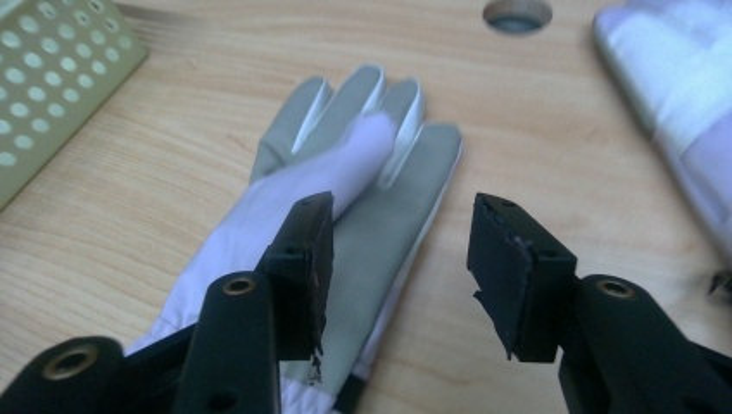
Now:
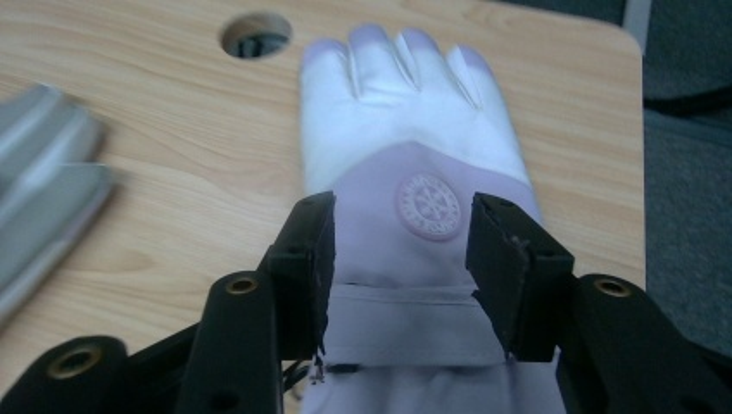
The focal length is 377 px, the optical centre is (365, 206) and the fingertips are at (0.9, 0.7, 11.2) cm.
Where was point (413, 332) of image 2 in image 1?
out of view
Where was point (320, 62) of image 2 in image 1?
[629, 25]
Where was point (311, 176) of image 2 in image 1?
[668, 124]
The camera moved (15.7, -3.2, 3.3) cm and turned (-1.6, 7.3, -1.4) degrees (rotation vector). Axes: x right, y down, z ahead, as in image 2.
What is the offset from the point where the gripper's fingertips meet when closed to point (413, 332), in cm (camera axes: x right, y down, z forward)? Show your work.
Match in image 1: out of view, so can't triangulate
Estimated depth ≈ 11.0 cm
Right of the camera = (x − centre x) × depth ÷ focal length = (413 − 365) × 11.0 ÷ 377 = 1.4 cm
Down from the camera = (y − centre y) × depth ÷ focal length = (332 − 206) × 11.0 ÷ 377 = 3.7 cm
From the fingertips = (right, down, depth) − fingertips = (1.4, 3.7, 11.0) − (0.9, 0.7, 11.2) = (0.5, 3.0, -0.2) cm
Would closing now pinch that exact spot? no
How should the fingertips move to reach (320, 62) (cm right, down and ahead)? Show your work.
Match in image 1: (629, 25)
Lens distortion: small
With the camera's turn undone = (629, 25) rotated by (1.6, -7.3, 1.4) degrees = (570, 32)
Shift in x = 570 − 320 = 250 px
Pixels from centre = 570 − 365 = 205 px
Depth = (focal length × move right − pixels from centre × move ahead) ÷ shift = (377 × 15.7 − 205 × 3.3) ÷ 250 = (5918.9 − 676.5) ÷ 250 = 5242.4 ÷ 250 = 21.0 cm
Right of the camera = (x − centre x) × depth ÷ focal length = (320 − 365) × 21.0 ÷ 377 = -2.5 cm
Down from the camera = (y − centre y) × depth ÷ focal length = (62 − 206) × 21.0 ÷ 377 = -8.0 cm
From the fingertips = (right, down, depth) − fingertips = (-2.5, -8.0, 21.0) − (0.9, 0.7, 11.2) = (-3.4, -8.7, 9.8) cm
Would closing now pinch that exact spot? no
